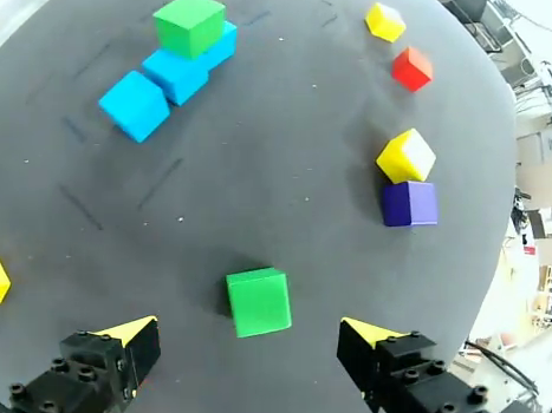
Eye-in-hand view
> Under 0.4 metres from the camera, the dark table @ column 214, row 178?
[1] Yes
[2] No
1
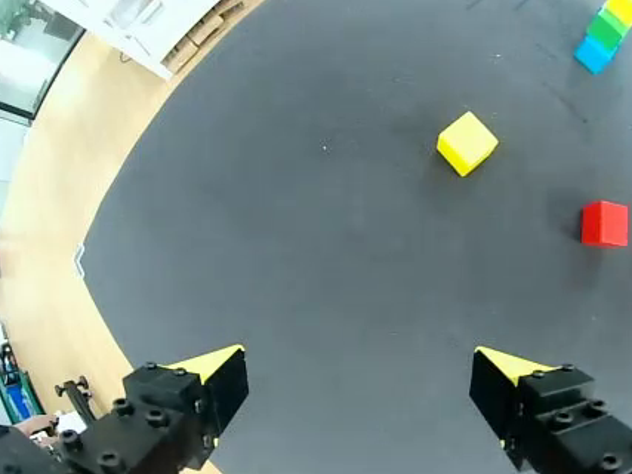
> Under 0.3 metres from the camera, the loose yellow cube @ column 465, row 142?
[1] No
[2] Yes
2
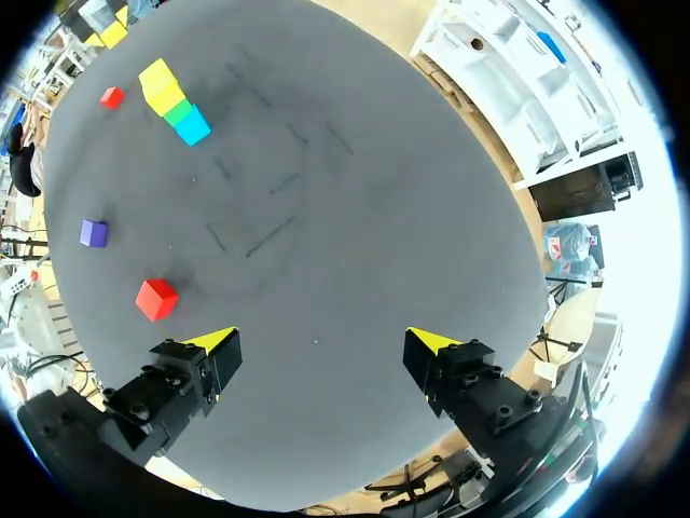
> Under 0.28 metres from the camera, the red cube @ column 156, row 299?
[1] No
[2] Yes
2
